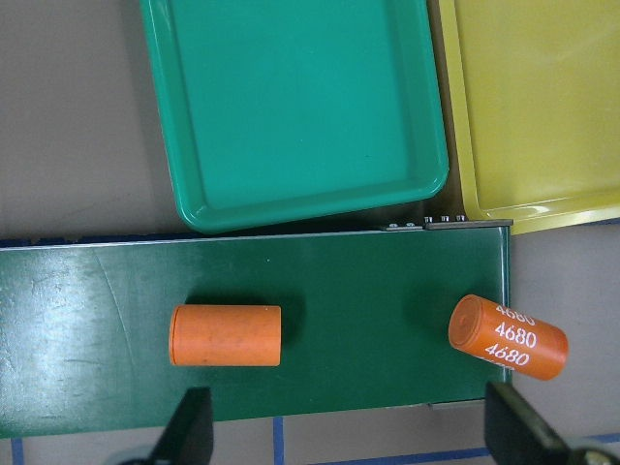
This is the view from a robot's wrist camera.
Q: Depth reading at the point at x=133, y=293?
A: Measured from the camera, the point at x=133, y=293 is 35.8cm away.
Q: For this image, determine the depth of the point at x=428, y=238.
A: The range from the camera to the point at x=428, y=238 is 37.9cm.
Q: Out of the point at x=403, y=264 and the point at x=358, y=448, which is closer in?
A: Between the point at x=403, y=264 and the point at x=358, y=448, the one that comes first in depth is the point at x=403, y=264.
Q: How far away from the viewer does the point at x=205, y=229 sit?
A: The camera is separated from the point at x=205, y=229 by 39.9cm.
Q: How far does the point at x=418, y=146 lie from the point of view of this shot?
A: The distance from the camera to the point at x=418, y=146 is 43.3cm.
